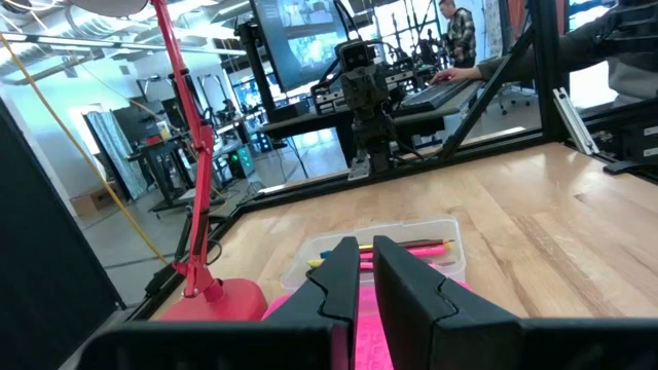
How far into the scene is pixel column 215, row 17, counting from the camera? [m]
Approximately 4.807 m.
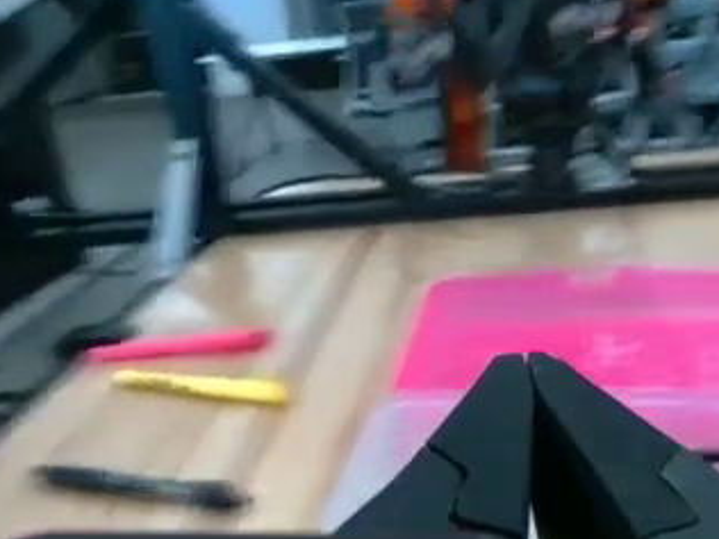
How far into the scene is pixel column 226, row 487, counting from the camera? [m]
Approximately 0.388 m.
